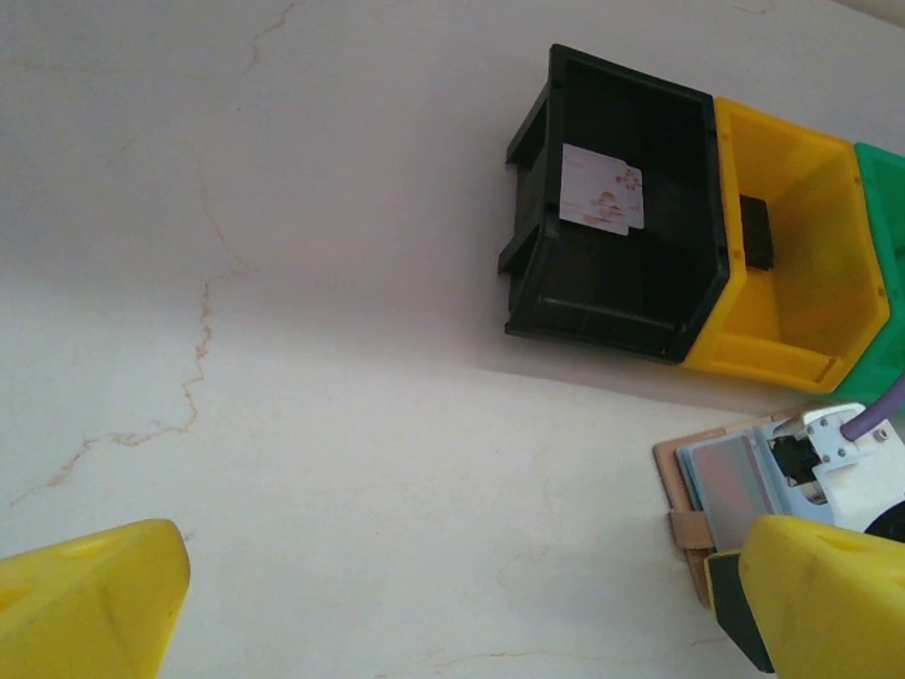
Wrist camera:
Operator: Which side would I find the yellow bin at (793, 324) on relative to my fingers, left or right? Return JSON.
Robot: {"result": "right"}
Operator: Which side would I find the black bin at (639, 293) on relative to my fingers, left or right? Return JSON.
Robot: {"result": "right"}
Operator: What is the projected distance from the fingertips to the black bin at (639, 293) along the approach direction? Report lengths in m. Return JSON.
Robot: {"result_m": 0.301}
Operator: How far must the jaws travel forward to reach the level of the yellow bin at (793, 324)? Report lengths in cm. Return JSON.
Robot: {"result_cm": 30.8}
